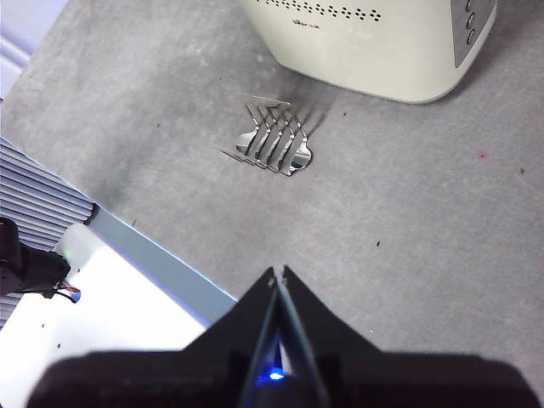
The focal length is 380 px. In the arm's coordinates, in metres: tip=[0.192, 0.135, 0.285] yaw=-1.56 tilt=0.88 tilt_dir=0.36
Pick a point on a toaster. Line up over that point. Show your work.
Toaster: pixel (397, 50)
Where the gripper would land: (391, 353)
Gap right in the picture ≈ 0.048 m
Gap up in the picture ≈ 0.243 m
Picture right, in the arm's axes = (cos(yaw), sin(yaw)) = (cos(-1.56), sin(-1.56)) = (0.011, -1.000)
Picture up, in the arm's axes = (-sin(yaw), cos(yaw)) = (1.000, 0.011)
Move = gap right × picture right + gap up × picture up = 0.048 × (0.011, -1.000) + 0.243 × (1.000, 0.011) = (0.244, -0.045) m
Goal = tip + move = (0.192, 0.135) + (0.244, -0.045) = (0.436, 0.090) m
Length of the move = √(0.244² + (-0.045)²) = 0.248 m
Lined up to begin with (within 0.02 m)? 0.248 ≥ 0.02, so no
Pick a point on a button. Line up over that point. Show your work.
Button: pixel (473, 16)
Where the gripper would land: (391, 353)
Gap right in the picture ≈ 0.114 m
Gap up in the picture ≈ 0.270 m
Picture right, in the arm's axes = (cos(yaw), sin(yaw)) = (cos(-1.56), sin(-1.56)) = (0.011, -1.000)
Picture up, in the arm's axes = (-sin(yaw), cos(yaw)) = (1.000, 0.011)
Move = gap right × picture right + gap up × picture up = 0.114 × (0.011, -1.000) + 0.270 × (1.000, 0.011) = (0.271, -0.111) m
Goal = tip + move = (0.192, 0.135) + (0.271, -0.111) = (0.463, 0.024) m
Length of the move = √(0.271² + (-0.111)²) = 0.293 m
Lined up to begin with (within 0.02 m)? 0.293 ≥ 0.02, so no
